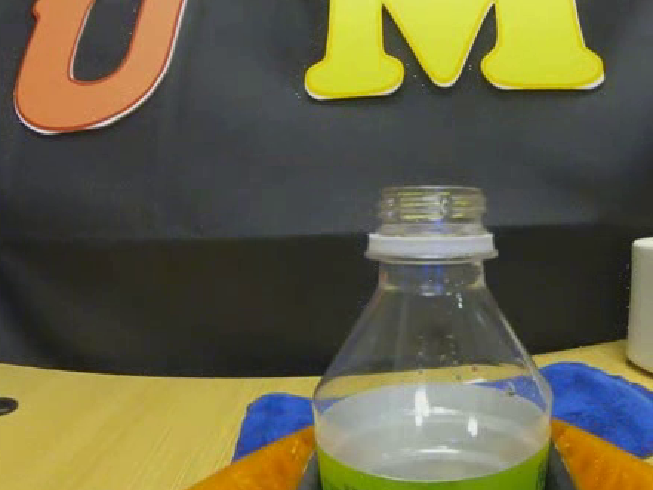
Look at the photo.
What's the range from the camera to the bottle @ (431, 433)?
Options: 4.2cm | 9.2cm
9.2cm
Which is more close to camera, pixel (434, 194) or the bench @ (71, 433)?
Options: the bench @ (71, 433) | pixel (434, 194)
pixel (434, 194)
Guess how far pixel (202, 116) is from the lens.
Options: 48.0cm | 171.2cm | 323.3cm | 90.6cm
48.0cm
Which is farther away in this picture, pixel (299, 471) or pixel (172, 259)?
Options: pixel (172, 259) | pixel (299, 471)
pixel (172, 259)
From the camera, how far is pixel (364, 24)?
Options: 18.4cm | 44.5cm | 11.8cm | 28.6cm
44.5cm
